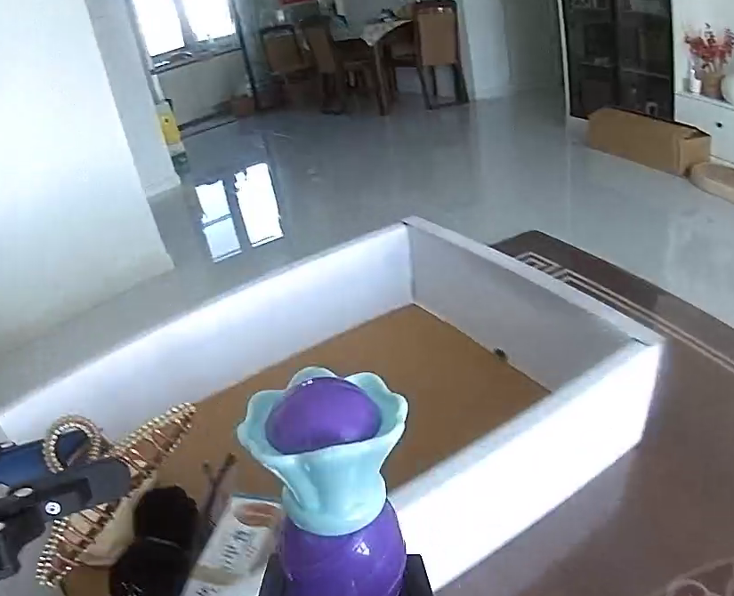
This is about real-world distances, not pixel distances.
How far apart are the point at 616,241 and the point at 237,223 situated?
1632 mm

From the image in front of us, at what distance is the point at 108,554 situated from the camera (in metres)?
0.344

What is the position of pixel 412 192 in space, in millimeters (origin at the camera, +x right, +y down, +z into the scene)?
(212, -500, 2541)

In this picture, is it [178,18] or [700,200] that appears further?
[178,18]

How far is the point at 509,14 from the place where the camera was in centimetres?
400.9

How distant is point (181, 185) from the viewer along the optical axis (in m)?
3.359

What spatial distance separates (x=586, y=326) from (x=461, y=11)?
165.73 inches

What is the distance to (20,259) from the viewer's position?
5.484 feet

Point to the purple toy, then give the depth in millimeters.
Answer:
(342, 559), 93 millimeters

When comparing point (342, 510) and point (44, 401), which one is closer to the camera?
point (342, 510)

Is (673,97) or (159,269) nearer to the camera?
(159,269)

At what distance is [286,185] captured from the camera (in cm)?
294.9

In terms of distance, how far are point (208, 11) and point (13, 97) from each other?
152.34 inches

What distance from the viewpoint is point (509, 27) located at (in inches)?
159.70

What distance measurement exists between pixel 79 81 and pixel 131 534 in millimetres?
1737

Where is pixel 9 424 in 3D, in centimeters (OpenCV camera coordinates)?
(-32.5, 9.8, 41.3)

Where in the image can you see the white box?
[554,390]

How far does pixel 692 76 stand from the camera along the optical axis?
2.431m

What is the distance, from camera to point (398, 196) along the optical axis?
2520 millimetres
